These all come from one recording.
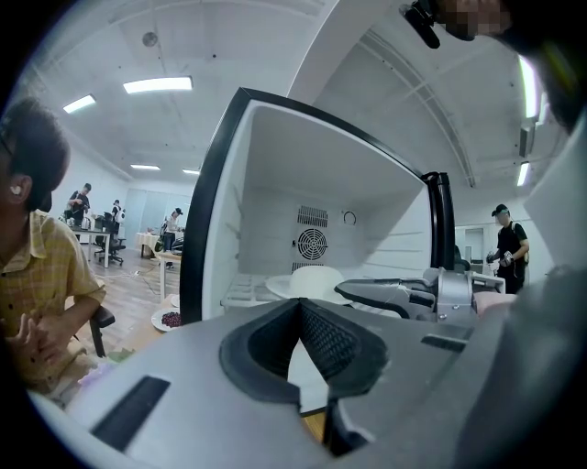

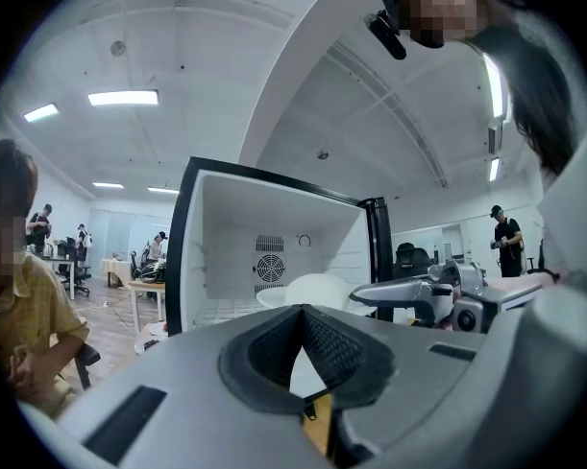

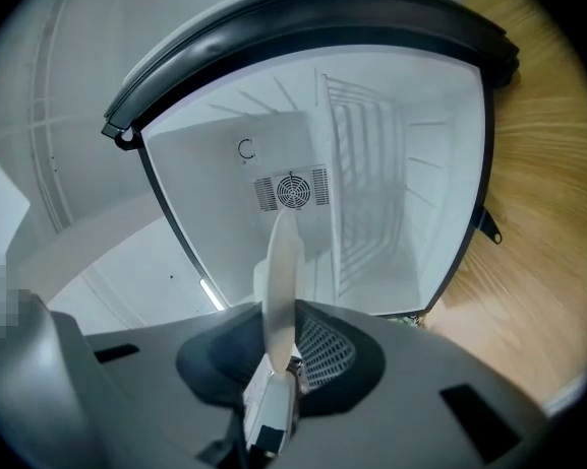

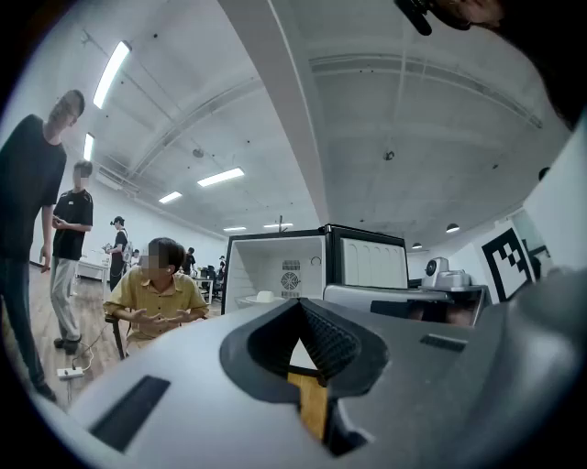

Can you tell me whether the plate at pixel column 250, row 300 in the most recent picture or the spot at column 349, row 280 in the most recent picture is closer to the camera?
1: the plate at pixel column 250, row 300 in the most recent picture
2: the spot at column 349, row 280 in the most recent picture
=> 2
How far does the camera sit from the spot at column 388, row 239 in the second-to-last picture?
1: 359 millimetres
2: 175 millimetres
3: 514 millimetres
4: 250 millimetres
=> 1
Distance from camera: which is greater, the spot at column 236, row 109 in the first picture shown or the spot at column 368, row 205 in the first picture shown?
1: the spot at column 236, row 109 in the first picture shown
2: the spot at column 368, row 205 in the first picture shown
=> 2
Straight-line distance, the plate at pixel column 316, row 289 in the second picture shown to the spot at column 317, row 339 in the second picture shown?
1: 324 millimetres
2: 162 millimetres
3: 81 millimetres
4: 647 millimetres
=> 3
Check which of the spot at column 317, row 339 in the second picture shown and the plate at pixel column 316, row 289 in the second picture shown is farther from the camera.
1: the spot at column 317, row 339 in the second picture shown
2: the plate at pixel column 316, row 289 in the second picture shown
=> 2
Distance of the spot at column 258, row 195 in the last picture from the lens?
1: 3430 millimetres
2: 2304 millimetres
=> 1
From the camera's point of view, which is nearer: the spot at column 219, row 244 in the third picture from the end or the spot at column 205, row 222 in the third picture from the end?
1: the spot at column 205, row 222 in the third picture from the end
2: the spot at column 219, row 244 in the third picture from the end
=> 1
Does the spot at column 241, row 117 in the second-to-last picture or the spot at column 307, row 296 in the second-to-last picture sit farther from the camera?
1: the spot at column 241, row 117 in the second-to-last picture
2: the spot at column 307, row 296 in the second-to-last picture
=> 2
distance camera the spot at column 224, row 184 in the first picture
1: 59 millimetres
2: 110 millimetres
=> 2
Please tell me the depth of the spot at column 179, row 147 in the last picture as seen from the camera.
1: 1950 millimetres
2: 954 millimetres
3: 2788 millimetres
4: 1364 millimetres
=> 1
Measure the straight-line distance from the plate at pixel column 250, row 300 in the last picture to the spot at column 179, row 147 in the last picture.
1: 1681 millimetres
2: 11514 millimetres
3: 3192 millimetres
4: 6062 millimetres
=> 3
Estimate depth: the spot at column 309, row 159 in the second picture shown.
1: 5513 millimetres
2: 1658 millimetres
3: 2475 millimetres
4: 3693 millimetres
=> 3
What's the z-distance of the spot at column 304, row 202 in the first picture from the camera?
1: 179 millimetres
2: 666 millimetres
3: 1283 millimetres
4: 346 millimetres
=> 4
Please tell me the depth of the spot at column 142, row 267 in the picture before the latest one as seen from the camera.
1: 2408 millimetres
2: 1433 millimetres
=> 2
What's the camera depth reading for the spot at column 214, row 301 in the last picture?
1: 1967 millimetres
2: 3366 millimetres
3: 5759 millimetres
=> 2
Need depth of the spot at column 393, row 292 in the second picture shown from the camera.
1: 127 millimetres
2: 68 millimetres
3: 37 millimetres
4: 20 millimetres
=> 1
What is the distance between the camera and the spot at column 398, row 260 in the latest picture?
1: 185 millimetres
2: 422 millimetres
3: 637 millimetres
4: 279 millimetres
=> 2
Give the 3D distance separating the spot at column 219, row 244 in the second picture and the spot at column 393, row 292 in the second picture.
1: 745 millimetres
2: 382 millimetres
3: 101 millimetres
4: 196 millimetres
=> 2
